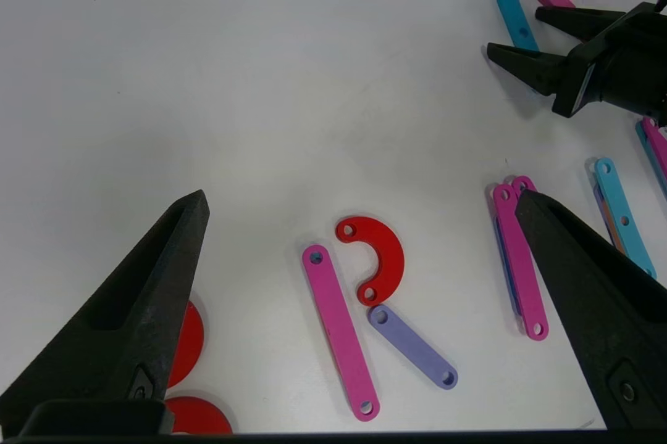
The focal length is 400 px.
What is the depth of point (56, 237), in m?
0.266
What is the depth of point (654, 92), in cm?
28.6
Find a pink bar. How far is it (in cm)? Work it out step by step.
Location: (326, 288)
Edges: (311, 245), (369, 420)
Size in the image = √((369 − 311)² + (420 − 245)²) = 184 px
Real size ≈ 13.3 cm
Depth = focal length × real size / size in the image = 400 × 13.3 / 184 = 28.9 cm
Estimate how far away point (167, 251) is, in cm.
9.4
